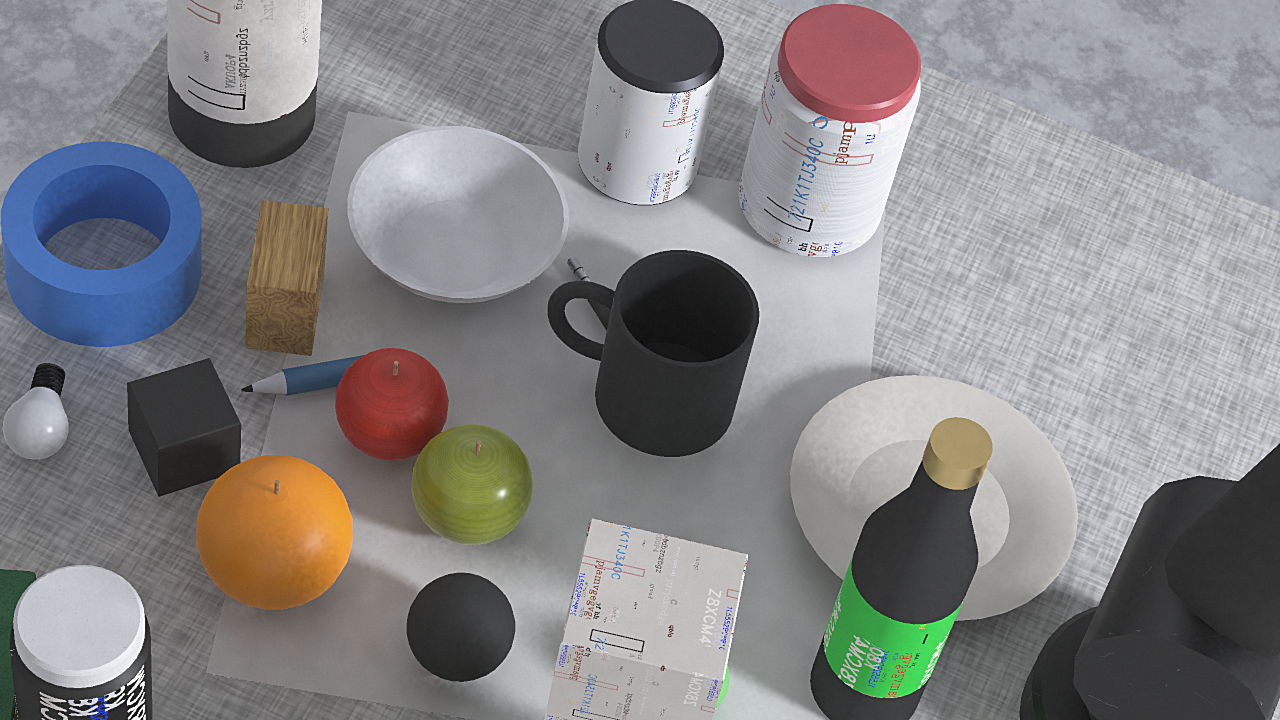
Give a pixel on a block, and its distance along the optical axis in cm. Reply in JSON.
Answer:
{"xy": [286, 278], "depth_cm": 151.1}

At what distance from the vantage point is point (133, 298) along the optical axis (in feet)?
4.962

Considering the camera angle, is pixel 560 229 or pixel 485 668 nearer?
pixel 485 668

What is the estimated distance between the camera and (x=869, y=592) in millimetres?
1363

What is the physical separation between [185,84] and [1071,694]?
0.612m

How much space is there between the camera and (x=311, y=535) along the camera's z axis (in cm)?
140.6

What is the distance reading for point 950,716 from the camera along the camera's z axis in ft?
4.826

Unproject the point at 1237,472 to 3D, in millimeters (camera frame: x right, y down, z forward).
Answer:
(347, 65, 1594)

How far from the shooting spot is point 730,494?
1.537m

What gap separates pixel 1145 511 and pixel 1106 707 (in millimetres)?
104

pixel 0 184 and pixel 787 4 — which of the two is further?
pixel 787 4

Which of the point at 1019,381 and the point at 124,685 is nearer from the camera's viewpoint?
the point at 124,685

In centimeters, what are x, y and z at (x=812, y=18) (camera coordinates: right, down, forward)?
(9.9, -19.6, 157.3)

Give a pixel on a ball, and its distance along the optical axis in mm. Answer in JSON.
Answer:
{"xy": [460, 627], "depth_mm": 1402}

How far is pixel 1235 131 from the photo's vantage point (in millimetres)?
2894

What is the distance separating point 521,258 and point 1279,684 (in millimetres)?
513

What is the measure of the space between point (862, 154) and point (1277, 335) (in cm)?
29.3

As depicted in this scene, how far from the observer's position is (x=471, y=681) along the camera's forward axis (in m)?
1.445

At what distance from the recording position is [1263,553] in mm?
1272
